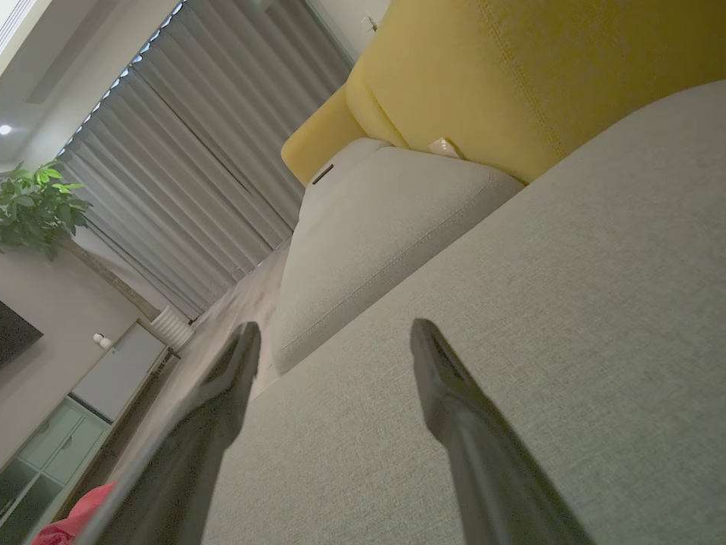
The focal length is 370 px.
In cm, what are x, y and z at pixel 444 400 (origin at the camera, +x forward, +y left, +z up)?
(7.9, -1.7, -2.7)

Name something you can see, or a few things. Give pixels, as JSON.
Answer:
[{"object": "garment", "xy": [73, 518]}]

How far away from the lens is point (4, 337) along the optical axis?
2176mm

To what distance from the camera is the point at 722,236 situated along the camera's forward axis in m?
0.228

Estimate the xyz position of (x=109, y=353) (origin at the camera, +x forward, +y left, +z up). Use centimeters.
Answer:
(246.7, 181.2, -57.1)

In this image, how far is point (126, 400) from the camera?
234.0cm

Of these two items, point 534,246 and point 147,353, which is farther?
point 147,353

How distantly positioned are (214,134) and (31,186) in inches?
62.51

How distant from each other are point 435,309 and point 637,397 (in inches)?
7.26

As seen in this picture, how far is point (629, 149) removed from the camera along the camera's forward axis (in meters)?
0.368

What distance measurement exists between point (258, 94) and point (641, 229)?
12.343ft

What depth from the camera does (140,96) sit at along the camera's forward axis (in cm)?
335.2

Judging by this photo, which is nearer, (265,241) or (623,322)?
(623,322)

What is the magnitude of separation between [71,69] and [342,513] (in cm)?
426.3

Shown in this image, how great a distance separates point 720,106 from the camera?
0.337 meters

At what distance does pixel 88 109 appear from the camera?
321.7 centimetres

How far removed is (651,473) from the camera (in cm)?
16.0

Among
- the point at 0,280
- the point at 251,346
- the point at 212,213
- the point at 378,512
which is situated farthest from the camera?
the point at 212,213
